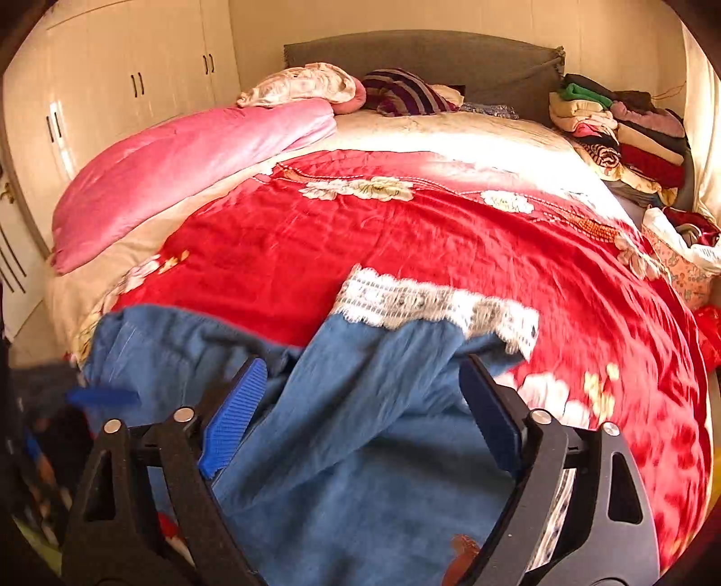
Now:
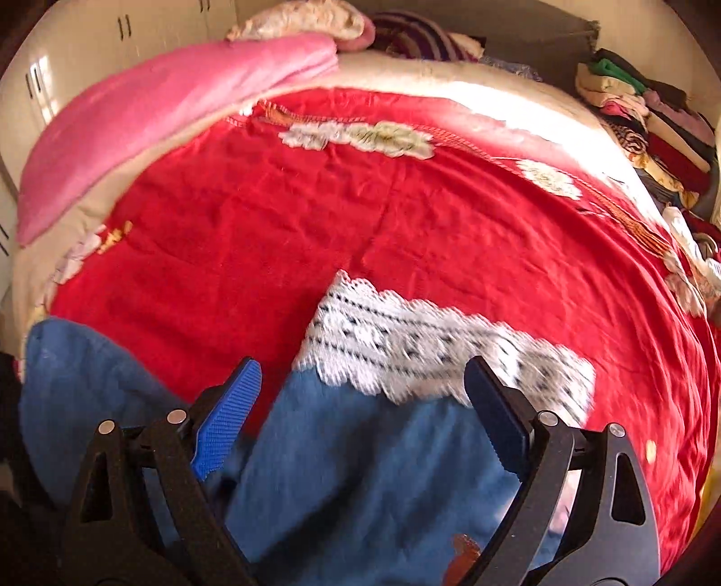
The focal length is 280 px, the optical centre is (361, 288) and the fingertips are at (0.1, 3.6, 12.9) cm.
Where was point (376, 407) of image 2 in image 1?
[380, 332]
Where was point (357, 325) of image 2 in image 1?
[366, 292]
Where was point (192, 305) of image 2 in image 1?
[252, 297]
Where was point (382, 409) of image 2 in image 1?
[384, 333]
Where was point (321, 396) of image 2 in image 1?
[346, 328]
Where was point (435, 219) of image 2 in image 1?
[414, 238]
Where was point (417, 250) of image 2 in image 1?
[403, 255]
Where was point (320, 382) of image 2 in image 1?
[345, 321]
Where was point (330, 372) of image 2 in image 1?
[351, 316]
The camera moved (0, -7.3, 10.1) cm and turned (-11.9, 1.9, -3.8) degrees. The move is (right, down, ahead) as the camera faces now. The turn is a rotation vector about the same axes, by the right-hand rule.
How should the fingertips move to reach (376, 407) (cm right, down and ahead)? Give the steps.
In image 1: (380, 332)
Lens distortion: small
Without the rotation = (380, 332) rotated by (11.9, -1.9, 3.8) degrees = (370, 274)
Disparity in y = 274 - 407 = -133 px
Pixels from centre = 274 - 288 = -14 px
Depth = (focal length * move down - pixels from centre * move ahead) / disparity = (280 * (-7.3) - (-14) * 10.1) / (-133) = (-2044 - (-141.4)) / (-133) = -1902.6 / (-133) = 14.3 cm
Right of the camera ~ 0.9 cm
Down from the camera ~ 6.5 cm
Offset = (right, down, depth) - fingertips = (0.9, 6.5, 14.3) - (0.1, 3.6, 12.9) = (0.8, 2.9, 1.4) cm
Would the fingertips close on that exact spot? no
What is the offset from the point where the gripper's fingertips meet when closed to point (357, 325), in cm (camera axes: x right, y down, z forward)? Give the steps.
In image 1: (366, 292)
Lens distortion: small
Without the rotation = (366, 292) rotated by (11.9, -1.9, 3.8) degrees = (358, 233)
Disparity in y = 233 - 325 = -92 px
Pixels from centre = 233 - 288 = -55 px
Depth = (focal length * move down - pixels from centre * move ahead) / disparity = (280 * (-7.3) - (-55) * 10.1) / (-92) = (-2044 - (-555.5)) / (-92) = -1488.5 / (-92) = 16.2 cm
Right of the camera = (x - centre x) * depth / focal length = (357 - 361) * 16.2 / 280 = -0.2 cm
Down from the camera = (y - centre y) * depth / focal length = (325 - 288) * 16.2 / 280 = 2.1 cm
Offset = (right, down, depth) - fingertips = (-0.2, 2.1, 16.2) - (0.1, 3.6, 12.9) = (-0.3, -1.5, 3.3) cm
Would the fingertips close on that exact spot? no
